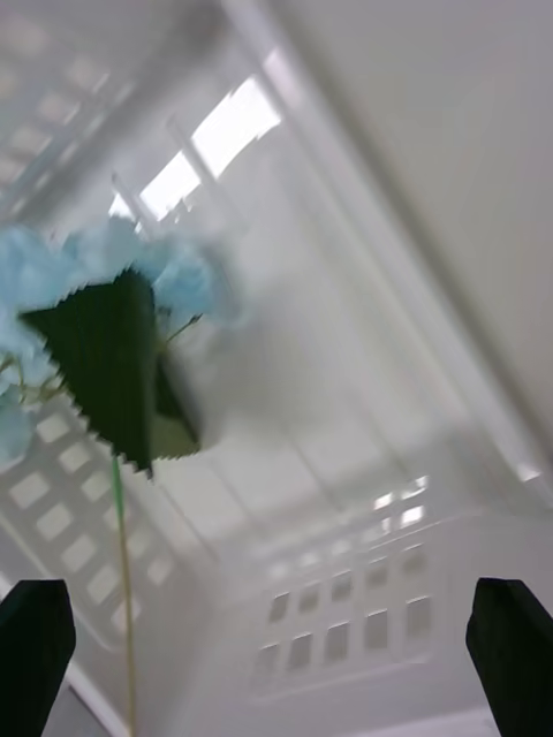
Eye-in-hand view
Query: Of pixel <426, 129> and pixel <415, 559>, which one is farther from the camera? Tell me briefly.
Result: It would be pixel <415, 559>.
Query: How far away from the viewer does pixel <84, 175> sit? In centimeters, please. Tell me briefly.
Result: The camera is 26.9 cm from pixel <84, 175>.
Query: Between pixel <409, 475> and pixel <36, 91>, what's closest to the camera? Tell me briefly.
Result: It looks like pixel <36, 91> is nearer.
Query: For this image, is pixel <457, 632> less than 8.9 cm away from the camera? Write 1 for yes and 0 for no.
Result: 0
